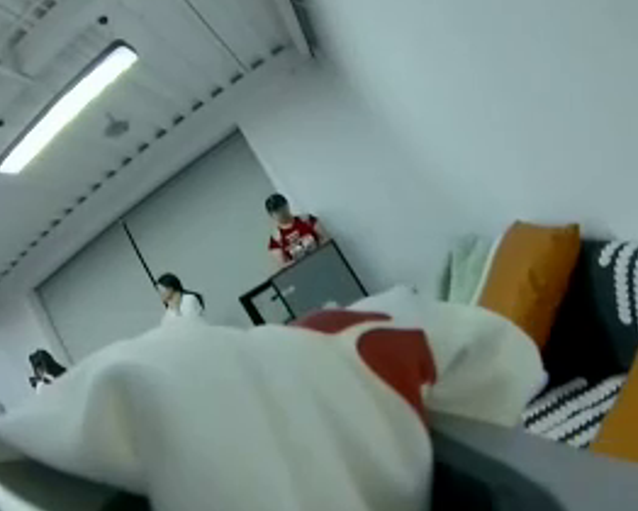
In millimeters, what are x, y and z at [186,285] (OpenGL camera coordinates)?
(-1139, -271, -3061)

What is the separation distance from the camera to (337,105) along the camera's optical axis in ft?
8.44

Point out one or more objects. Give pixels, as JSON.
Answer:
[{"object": "cloth", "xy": [266, 461]}]

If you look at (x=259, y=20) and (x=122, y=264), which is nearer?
(x=259, y=20)

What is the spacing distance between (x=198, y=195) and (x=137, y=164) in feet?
1.99

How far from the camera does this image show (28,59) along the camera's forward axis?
127.9cm

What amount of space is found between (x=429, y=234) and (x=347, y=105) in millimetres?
1137

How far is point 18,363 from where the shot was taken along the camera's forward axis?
10.585 ft

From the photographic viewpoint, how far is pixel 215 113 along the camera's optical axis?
2737 millimetres

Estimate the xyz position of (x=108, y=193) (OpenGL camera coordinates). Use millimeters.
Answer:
(-1851, 514, -2939)

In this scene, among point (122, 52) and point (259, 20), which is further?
point (259, 20)

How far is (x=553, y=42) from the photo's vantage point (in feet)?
1.56

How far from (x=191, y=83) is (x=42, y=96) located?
103.4cm

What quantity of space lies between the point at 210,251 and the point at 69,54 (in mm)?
1803

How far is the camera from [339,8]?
1.46m

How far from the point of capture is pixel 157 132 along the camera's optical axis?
2725 mm

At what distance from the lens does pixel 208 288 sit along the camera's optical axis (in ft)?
9.91

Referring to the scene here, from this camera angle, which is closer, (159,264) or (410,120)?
(410,120)
